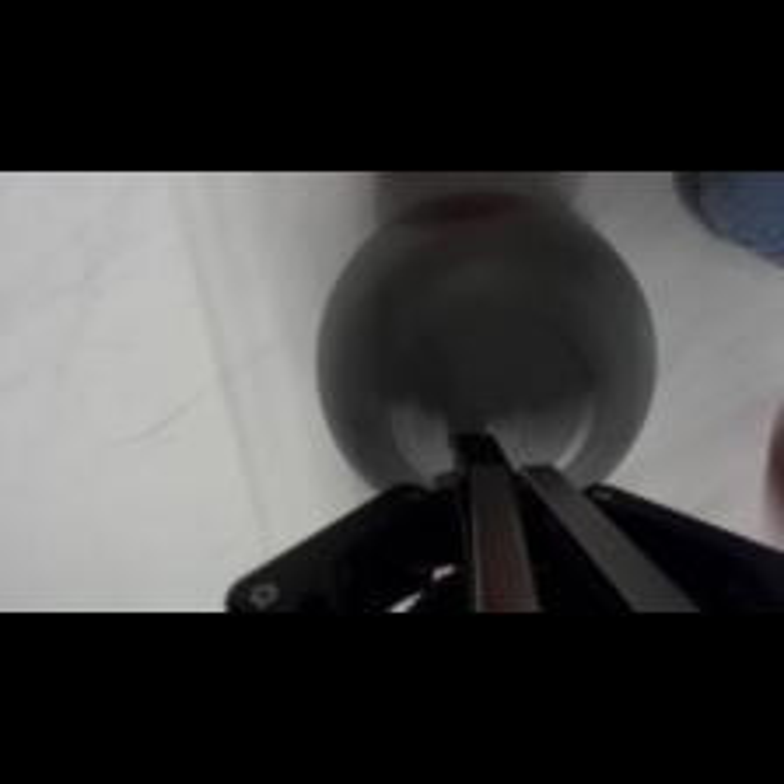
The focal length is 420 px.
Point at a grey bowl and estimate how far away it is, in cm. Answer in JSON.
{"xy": [509, 320], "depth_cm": 16.3}
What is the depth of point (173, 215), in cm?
21.9
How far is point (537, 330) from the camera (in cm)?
16.5
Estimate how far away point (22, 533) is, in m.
0.29
